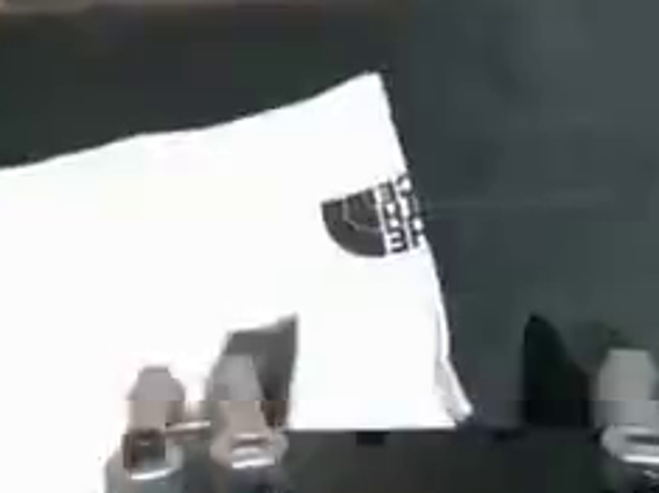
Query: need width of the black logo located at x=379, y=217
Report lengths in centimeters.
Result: 2.5 centimetres
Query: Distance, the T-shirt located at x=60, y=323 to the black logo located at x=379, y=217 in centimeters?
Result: Estimated: 9.1 centimetres.
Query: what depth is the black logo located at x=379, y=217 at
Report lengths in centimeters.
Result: I'd say 25.8 centimetres.
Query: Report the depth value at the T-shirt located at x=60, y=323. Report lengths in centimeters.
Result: Depth: 24.5 centimetres.
